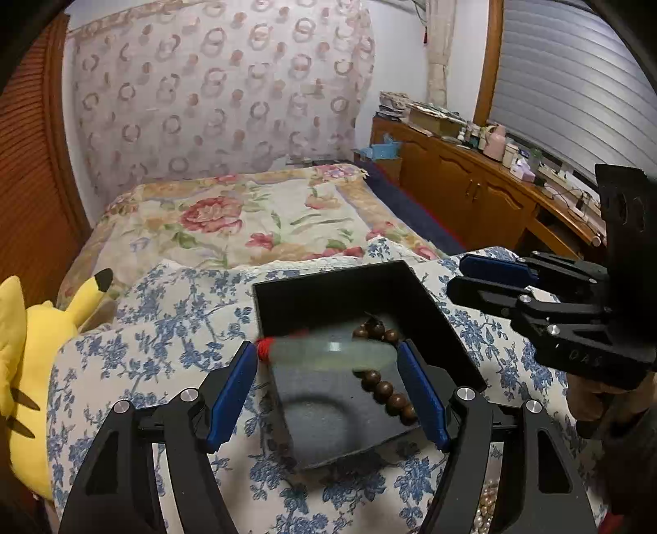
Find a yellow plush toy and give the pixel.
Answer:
(25, 369)

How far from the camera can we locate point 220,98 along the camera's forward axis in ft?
4.275

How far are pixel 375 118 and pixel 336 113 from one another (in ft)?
1.229

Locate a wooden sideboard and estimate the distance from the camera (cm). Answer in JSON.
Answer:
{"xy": [472, 193], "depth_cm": 122.9}

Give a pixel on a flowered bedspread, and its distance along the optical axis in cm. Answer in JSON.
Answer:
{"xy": [246, 222], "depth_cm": 85.0}

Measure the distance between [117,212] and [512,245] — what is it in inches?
75.02

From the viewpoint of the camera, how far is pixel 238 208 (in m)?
0.919

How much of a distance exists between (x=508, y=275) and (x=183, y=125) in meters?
1.956

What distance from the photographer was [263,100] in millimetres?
1442

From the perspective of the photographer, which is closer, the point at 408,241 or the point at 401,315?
the point at 401,315

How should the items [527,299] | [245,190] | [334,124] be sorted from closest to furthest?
[527,299]
[245,190]
[334,124]

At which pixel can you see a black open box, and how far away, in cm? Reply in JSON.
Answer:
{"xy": [405, 301], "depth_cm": 21.1}

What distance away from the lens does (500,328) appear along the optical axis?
23.7cm

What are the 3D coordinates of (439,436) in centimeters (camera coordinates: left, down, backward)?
(-3.5, 4.9, -6.2)

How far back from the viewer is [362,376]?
182 millimetres

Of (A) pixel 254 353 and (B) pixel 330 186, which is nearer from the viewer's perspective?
(A) pixel 254 353

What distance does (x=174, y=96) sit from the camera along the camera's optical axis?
3.719ft

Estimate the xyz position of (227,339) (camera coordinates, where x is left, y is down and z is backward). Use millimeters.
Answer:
(88, 52, -205)

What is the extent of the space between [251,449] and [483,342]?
23.6 cm

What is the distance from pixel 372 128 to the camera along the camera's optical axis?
1.906m

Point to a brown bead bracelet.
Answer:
[384, 386]

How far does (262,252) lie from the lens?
717 millimetres

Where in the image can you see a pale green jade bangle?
[329,349]
